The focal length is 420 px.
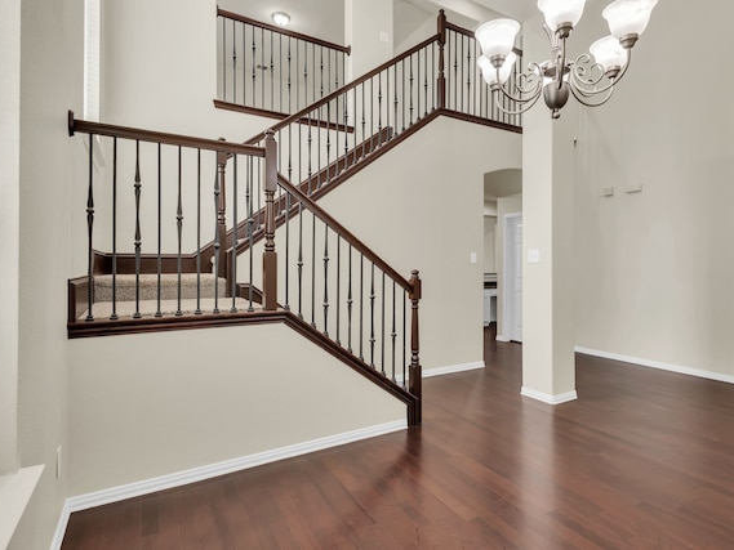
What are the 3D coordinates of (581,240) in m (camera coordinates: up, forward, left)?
(0.45, 5.30, -2.77)

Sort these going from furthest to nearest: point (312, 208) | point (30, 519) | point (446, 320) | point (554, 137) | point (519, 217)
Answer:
point (519, 217), point (446, 320), point (554, 137), point (312, 208), point (30, 519)

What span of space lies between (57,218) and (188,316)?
2.56ft

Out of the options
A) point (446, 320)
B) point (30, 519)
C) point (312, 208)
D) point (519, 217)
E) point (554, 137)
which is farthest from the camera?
point (519, 217)

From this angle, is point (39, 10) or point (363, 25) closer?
point (39, 10)

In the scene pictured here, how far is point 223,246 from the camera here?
349cm

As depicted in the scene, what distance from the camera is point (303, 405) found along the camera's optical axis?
2615 mm

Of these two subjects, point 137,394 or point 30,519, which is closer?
point 30,519

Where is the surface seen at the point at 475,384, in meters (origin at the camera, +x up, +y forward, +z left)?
(-1.06, 4.03, -1.05)

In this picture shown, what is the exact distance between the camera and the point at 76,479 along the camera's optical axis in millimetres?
2077

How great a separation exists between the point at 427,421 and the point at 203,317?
1.77 meters

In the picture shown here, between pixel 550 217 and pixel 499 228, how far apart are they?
9.46ft

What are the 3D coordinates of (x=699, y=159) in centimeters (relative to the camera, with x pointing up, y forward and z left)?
(118, 412, -338)

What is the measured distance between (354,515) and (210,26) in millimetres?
4559

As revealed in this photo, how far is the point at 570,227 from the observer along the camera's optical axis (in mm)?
3571

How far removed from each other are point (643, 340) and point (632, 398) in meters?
1.42

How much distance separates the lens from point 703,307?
4.12 metres

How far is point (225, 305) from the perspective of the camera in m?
2.68

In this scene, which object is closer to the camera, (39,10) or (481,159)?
(39,10)

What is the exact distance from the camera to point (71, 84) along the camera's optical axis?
6.99ft

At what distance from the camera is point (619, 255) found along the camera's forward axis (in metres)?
4.85

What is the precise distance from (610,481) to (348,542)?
145 cm

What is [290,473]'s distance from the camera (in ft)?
7.81
